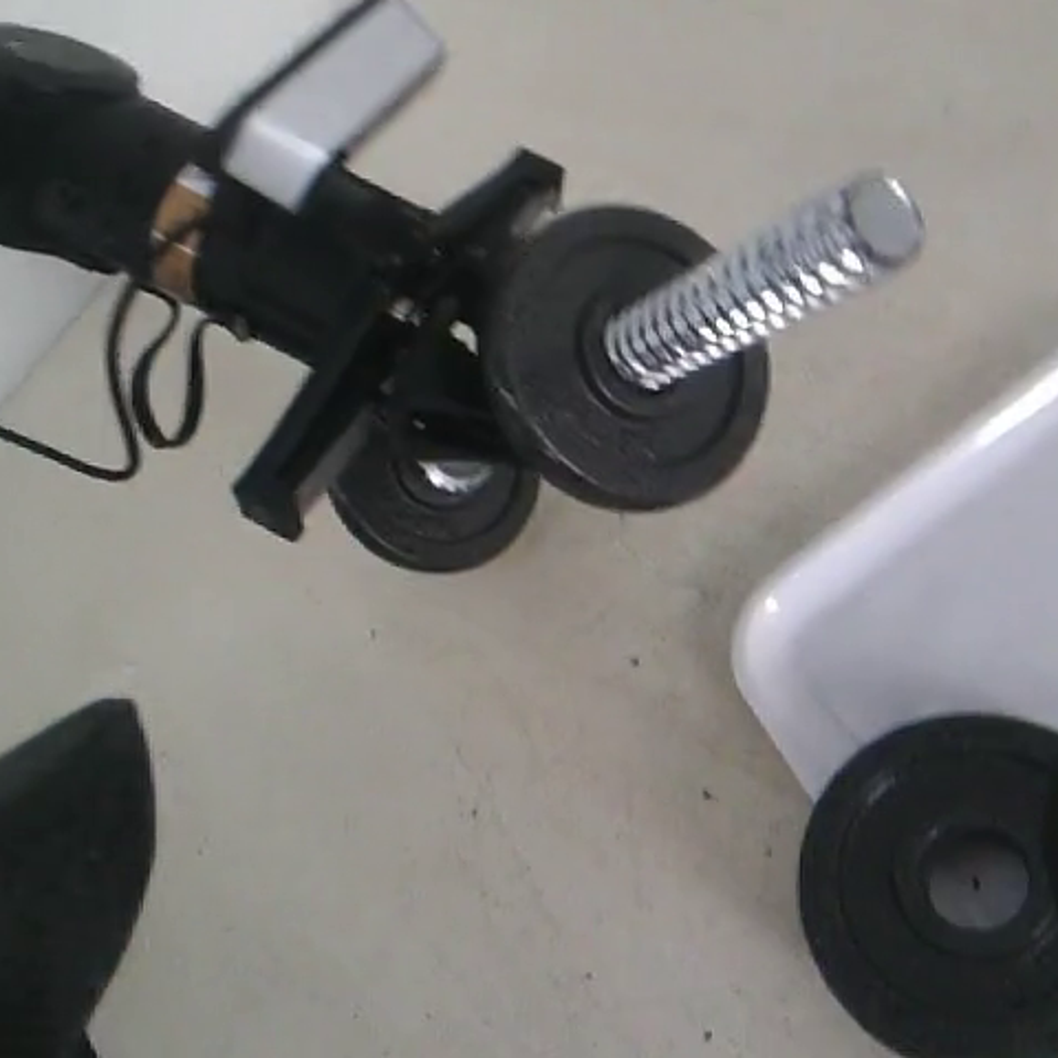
width of the dumbbell bar seen at 754,289 (meters)?
Roughly 0.021m.
Find the distance between the black plate seen at 959,895 and the camera. (Unit: meters)
Roughly 0.286m.
